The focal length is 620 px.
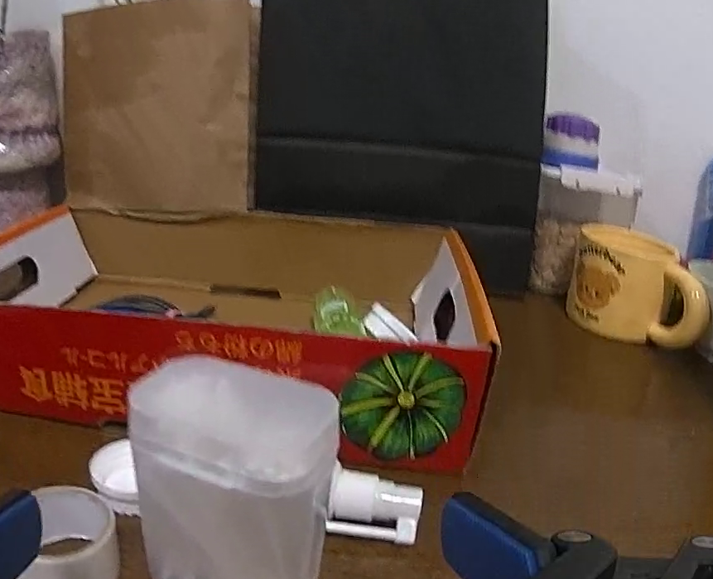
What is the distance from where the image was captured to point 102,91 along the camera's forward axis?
1.860 feet

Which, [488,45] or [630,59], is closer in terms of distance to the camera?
[488,45]

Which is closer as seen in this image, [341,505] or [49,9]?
[341,505]

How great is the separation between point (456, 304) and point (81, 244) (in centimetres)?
32.9

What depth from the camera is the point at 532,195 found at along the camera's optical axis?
0.540m

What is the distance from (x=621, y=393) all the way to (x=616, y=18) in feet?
1.415

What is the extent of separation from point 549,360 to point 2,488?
1.211ft

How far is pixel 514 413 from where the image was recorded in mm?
362

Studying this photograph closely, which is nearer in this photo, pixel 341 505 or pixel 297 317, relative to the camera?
pixel 341 505

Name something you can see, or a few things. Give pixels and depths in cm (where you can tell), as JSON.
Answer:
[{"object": "black paper bag", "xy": [402, 84], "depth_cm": 51.5}, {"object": "white lid", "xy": [113, 474], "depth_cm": 24.4}, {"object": "white tape roll", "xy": [69, 548]}, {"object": "frosted plastic container", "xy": [233, 489], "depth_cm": 17.1}, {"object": "brown paper bag", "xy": [158, 102], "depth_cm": 56.0}, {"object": "yellow mug", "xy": [627, 283], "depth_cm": 47.8}]

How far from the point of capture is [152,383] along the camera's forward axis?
192mm

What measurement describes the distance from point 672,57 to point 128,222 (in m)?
0.610

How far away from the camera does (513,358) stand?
0.438 m

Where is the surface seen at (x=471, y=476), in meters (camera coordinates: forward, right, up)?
(0.298, 0.060, -0.092)

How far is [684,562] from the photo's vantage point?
0.255 feet

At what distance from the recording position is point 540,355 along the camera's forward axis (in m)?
0.447

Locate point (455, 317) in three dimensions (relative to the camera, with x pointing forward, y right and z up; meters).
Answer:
(0.362, 0.059, -0.016)

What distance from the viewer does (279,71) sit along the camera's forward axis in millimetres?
512
